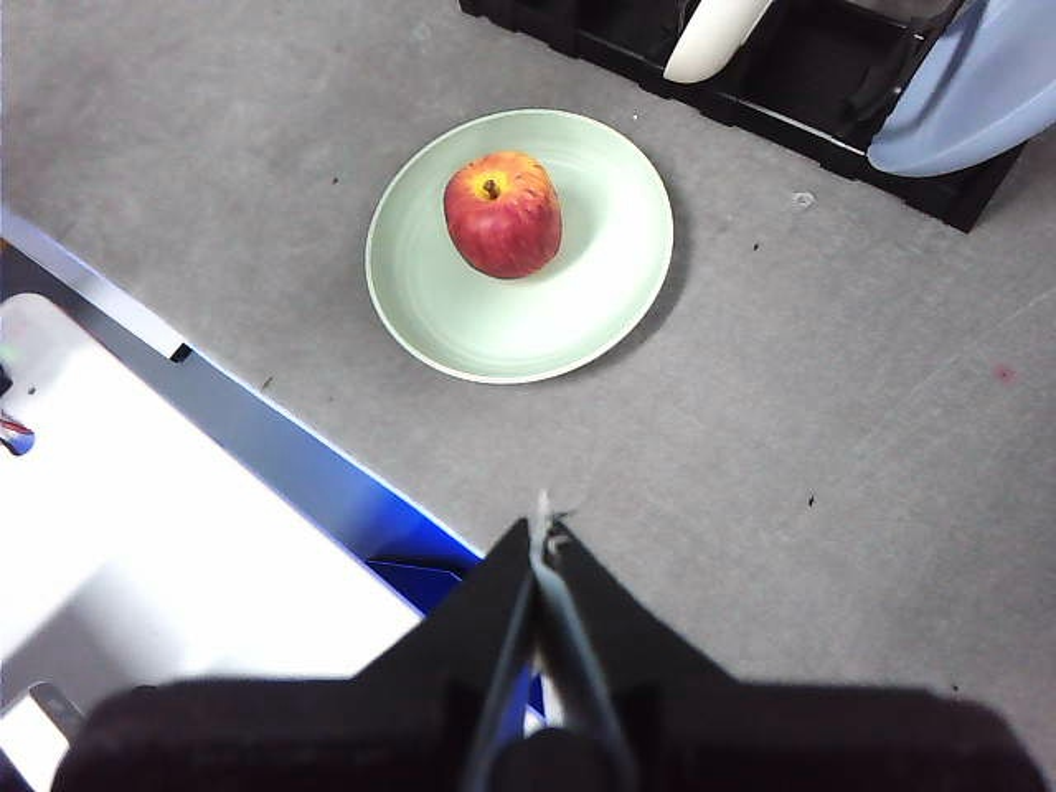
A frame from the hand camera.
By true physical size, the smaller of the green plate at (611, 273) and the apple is the apple.
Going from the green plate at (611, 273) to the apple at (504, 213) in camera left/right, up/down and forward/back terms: 66 mm left, 27 mm up and 46 mm back.
